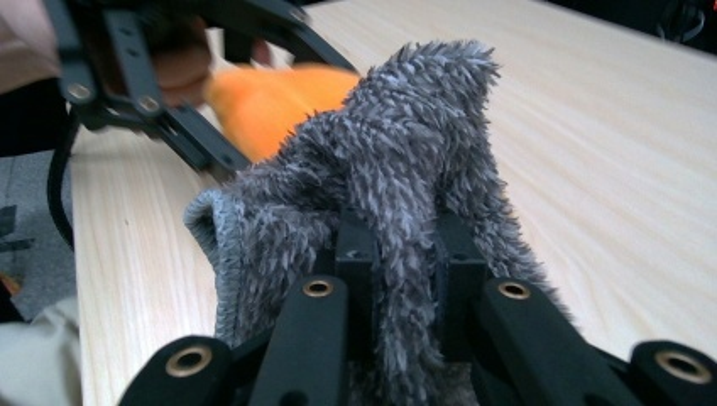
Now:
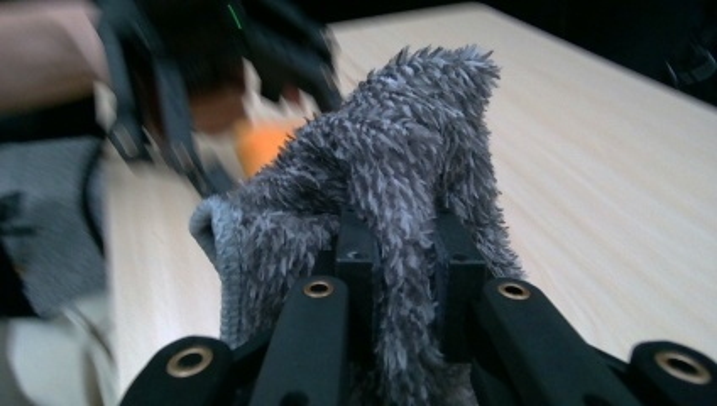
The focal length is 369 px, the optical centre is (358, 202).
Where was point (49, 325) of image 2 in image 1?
[28, 327]
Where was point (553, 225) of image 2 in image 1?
[542, 182]
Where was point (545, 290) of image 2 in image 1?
[536, 246]
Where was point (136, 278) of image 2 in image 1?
[104, 265]
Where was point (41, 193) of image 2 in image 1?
[31, 206]
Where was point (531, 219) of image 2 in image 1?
[519, 177]
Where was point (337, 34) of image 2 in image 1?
[309, 9]
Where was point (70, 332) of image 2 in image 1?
[48, 331]
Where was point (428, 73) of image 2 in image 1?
moved
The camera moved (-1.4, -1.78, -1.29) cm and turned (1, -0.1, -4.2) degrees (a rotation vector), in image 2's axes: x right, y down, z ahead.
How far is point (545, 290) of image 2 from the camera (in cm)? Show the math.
In image 1: (536, 246)
Lens distortion: small
Corrected for the turn = (536, 246) rotated by (-1, 0.1, 4.2) degrees = (533, 266)
Shift in y = 266 - 290 = -24 px
Pixels from centre = 266 - 202 = 64 px
Depth = (focal length · move down - pixels from centre · move ahead) / shift = (369 · (-1.78) - 64 · (-1.29)) / (-24) = (-656.82 - (-82.56)) / (-24) = -574.26 / (-24) = 23.9 cm
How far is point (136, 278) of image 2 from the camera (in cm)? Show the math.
In image 1: (104, 265)
Lens distortion: small
Corrected for the turn = (104, 265) rotated by (-1, 0.1, 4.2) degrees = (100, 253)
Shift in x = 100 - 136 = -36 px
Pixels from centre = 100 - 358 = -258 px
Depth = (focal length · move right - pixels from centre · move ahead) / shift = (369 · (-1.4) - (-258) · (-1.29)) / (-36) = (-516.6 - 332.82) / (-36) = -849.42 / (-36) = 23.6 cm
